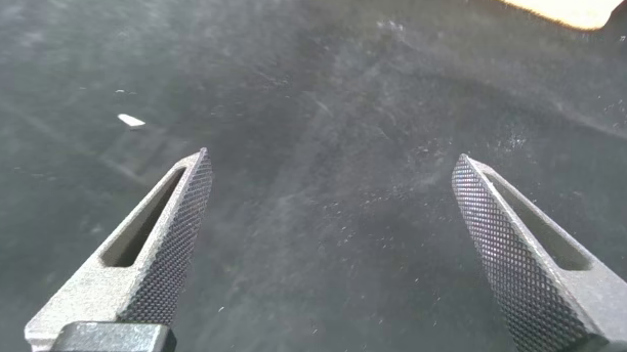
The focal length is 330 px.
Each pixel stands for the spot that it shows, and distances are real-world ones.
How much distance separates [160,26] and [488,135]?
30.9 cm

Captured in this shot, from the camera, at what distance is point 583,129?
28.7 centimetres

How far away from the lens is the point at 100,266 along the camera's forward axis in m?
0.080

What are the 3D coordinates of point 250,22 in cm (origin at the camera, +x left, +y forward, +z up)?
(5.9, 31.2, 14.5)

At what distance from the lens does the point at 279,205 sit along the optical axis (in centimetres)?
25.4

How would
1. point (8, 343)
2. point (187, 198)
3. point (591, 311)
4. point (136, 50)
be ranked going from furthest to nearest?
point (136, 50)
point (8, 343)
point (187, 198)
point (591, 311)

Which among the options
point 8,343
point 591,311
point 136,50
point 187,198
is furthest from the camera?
point 136,50

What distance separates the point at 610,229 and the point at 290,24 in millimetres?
315

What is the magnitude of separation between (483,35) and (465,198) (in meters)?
0.263

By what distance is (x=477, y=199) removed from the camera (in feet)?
0.376

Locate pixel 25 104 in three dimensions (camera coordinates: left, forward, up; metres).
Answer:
(0.243, 0.274, 0.060)

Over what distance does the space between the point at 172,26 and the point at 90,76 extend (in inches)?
3.35

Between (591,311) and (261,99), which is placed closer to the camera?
(591,311)

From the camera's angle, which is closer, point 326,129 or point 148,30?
point 326,129

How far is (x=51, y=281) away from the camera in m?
0.229

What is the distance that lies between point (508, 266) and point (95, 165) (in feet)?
0.931

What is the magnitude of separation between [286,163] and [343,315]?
0.397 ft

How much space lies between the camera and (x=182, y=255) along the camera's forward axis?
0.332ft

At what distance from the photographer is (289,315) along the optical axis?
0.228 meters

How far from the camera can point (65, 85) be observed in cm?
28.2

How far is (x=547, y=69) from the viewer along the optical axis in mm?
307

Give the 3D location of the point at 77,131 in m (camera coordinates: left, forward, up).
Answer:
(0.194, 0.268, 0.037)

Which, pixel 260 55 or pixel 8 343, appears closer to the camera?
pixel 8 343
